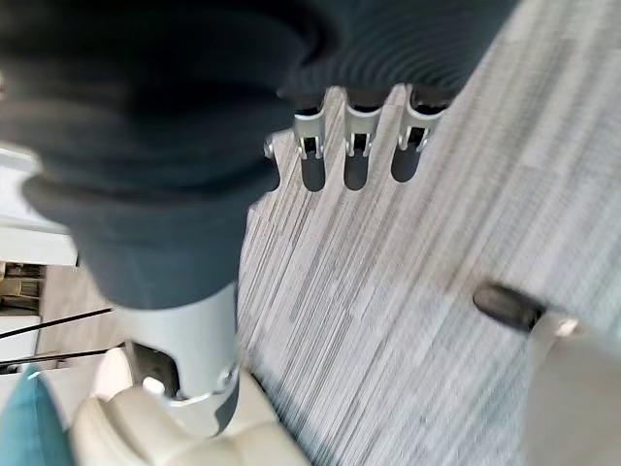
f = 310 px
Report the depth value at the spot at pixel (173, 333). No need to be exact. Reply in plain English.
8 centimeters, roughly.
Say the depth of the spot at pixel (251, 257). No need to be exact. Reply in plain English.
Approximately 106 centimeters.
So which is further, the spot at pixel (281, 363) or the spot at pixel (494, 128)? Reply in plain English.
The farther one is the spot at pixel (281, 363).
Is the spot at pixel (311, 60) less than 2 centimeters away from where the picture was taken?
No
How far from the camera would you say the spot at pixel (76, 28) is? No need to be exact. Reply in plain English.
Close to 4 centimeters.
